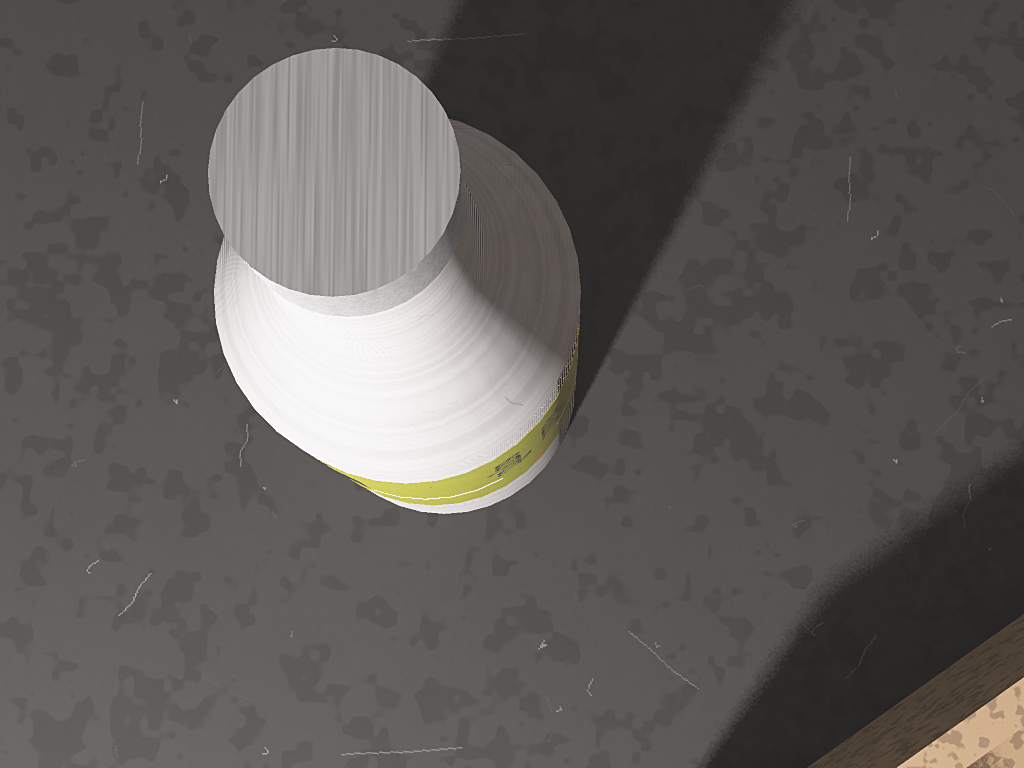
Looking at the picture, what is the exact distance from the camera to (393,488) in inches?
14.80

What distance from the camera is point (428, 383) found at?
306 millimetres

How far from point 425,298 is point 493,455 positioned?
3.31 inches

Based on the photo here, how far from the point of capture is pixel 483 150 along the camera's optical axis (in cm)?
32.5

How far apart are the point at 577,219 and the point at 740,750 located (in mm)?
126

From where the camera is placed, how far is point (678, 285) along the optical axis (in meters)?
0.47

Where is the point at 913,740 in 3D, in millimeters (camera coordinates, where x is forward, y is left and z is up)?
(405, -79, -70)

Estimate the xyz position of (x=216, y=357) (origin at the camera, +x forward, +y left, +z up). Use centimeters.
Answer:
(47.6, 6.8, 0.6)

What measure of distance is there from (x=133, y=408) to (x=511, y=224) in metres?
0.19

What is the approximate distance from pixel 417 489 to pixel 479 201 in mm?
87

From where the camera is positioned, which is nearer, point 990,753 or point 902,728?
point 902,728

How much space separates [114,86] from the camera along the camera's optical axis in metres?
0.48

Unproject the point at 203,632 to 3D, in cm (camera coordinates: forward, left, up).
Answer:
(47.0, 7.0, -5.6)

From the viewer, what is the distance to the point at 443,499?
0.41 metres

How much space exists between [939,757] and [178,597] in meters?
0.18

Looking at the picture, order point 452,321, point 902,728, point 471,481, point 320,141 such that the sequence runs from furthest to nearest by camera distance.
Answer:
1. point 902,728
2. point 471,481
3. point 452,321
4. point 320,141

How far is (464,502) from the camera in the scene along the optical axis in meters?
0.43

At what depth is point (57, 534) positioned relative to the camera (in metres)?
0.47

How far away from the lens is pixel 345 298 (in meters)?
0.24

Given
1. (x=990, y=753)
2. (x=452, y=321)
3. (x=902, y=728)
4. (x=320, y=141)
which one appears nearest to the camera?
(x=320, y=141)

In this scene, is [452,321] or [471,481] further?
[471,481]

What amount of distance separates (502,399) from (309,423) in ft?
0.10
